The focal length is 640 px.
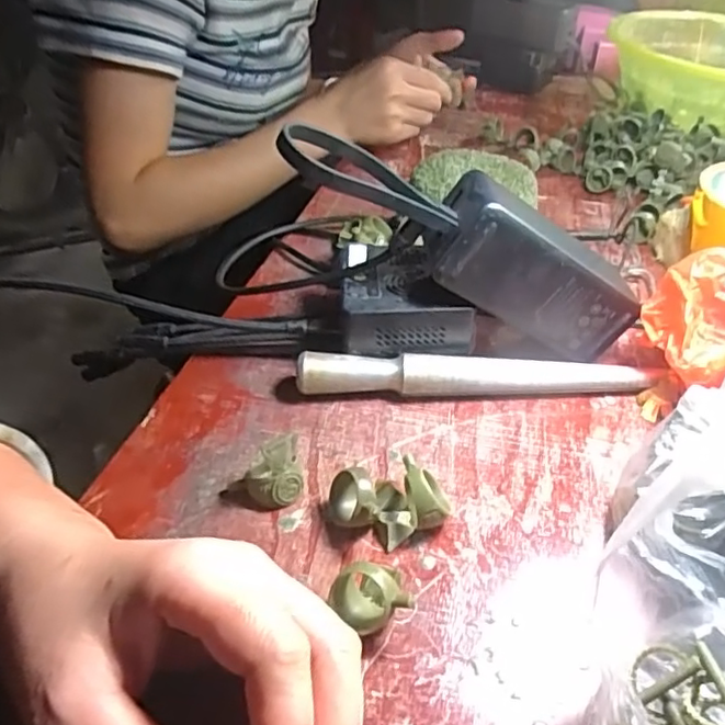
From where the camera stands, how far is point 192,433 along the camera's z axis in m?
0.359

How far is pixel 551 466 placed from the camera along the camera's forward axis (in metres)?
0.329

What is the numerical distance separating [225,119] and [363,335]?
1.340ft

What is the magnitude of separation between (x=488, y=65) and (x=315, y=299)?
59.4 cm

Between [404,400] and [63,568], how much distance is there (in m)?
0.195

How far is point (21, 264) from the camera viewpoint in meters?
1.949

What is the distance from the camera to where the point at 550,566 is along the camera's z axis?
282 mm

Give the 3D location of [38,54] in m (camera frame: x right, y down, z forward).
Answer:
(-0.820, -0.807, 1.881)

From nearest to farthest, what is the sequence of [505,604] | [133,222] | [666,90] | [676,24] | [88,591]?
[88,591] < [505,604] < [133,222] < [666,90] < [676,24]

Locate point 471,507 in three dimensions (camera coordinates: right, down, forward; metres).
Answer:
(0.056, 0.072, 0.310)

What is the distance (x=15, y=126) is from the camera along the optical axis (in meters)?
1.887

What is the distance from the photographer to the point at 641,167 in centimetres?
58.7

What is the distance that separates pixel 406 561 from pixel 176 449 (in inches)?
5.38

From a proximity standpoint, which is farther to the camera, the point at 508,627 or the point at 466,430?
the point at 466,430

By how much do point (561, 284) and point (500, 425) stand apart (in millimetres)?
87

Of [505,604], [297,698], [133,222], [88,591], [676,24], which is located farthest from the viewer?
[676,24]

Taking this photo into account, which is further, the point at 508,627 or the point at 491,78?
the point at 491,78

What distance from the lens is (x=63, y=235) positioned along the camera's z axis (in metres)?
1.924

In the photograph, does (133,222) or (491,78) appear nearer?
(133,222)

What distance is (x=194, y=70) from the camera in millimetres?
633

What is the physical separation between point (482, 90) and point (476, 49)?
10.8 cm

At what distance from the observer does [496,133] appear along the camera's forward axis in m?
0.672

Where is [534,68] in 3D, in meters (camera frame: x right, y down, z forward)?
(0.230, -0.383, 0.817)
